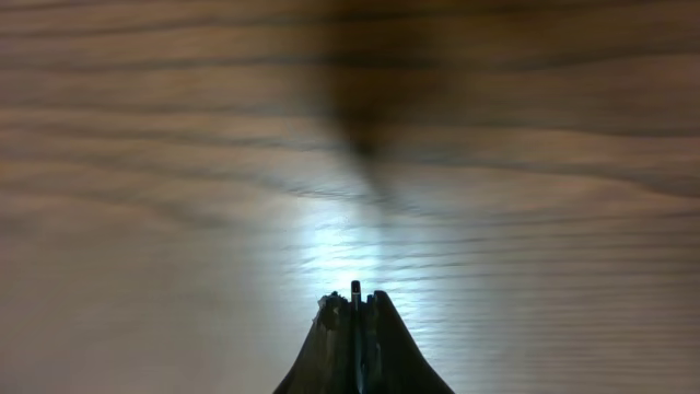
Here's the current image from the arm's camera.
camera-to-point (x=429, y=270) distance:
5.5 inches
camera-to-point (x=433, y=288) distance:
5.6 inches
camera-to-point (x=439, y=21) distance:
4.3 inches
